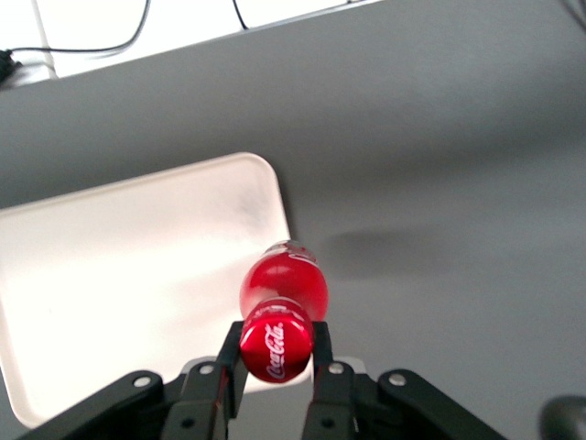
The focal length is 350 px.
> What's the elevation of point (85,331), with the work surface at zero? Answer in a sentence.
Its height is 0.0 centimeters.
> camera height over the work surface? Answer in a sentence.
The camera is at 39.5 centimeters.
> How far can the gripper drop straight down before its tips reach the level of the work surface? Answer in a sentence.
I'd estimate 24.4 centimeters.
